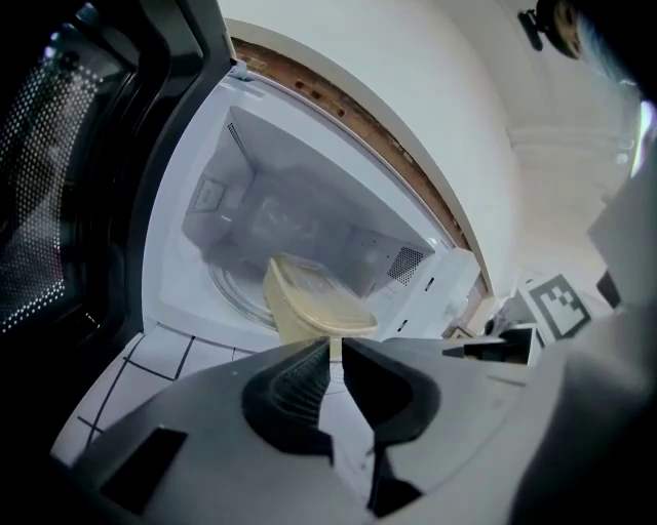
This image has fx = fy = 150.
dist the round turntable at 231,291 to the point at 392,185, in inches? I'd say 8.4in.
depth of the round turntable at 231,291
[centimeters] About 16.6cm.
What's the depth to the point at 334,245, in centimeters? It's about 42.8cm away.
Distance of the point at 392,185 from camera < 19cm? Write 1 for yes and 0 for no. 1
